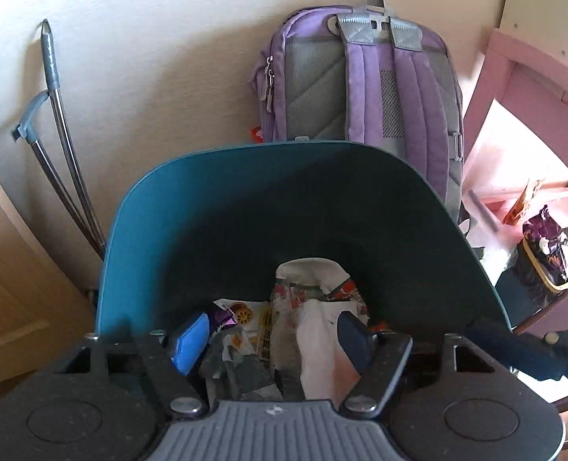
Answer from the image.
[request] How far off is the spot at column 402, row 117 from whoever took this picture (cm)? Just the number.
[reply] 36.8
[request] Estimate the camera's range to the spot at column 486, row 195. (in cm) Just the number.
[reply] 80.3
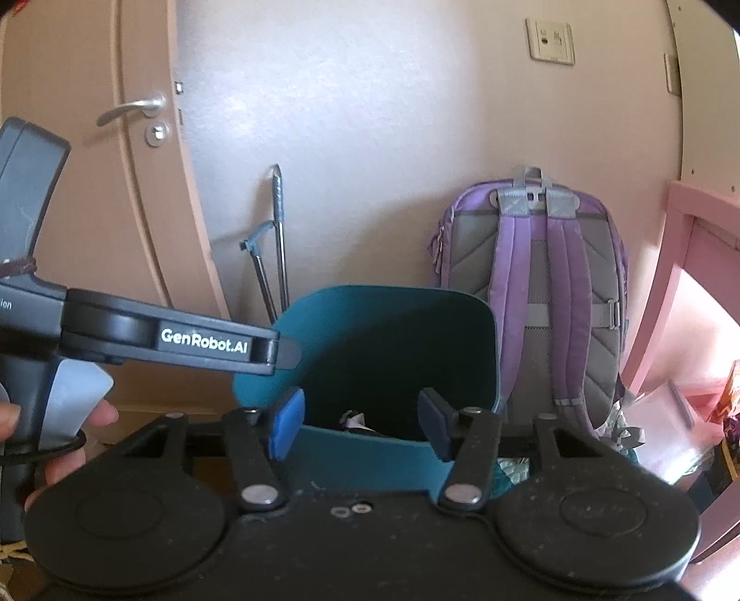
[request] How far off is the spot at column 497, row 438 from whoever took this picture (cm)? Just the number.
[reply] 7.7
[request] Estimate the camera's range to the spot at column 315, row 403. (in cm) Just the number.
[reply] 42.8
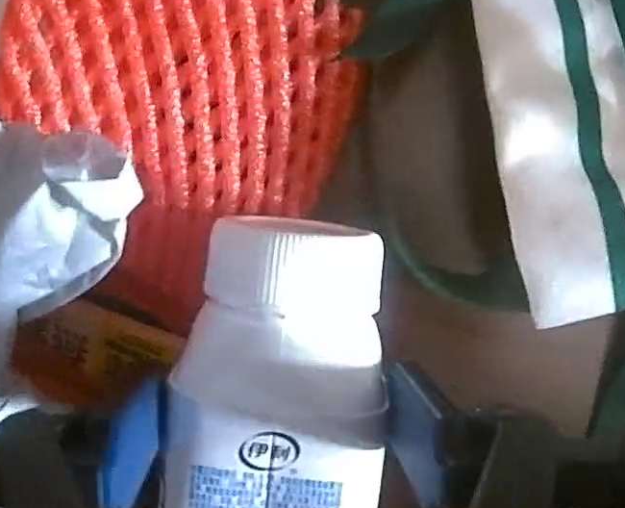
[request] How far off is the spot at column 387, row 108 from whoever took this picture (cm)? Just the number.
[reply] 19.3
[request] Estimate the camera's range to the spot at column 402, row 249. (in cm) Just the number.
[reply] 19.2
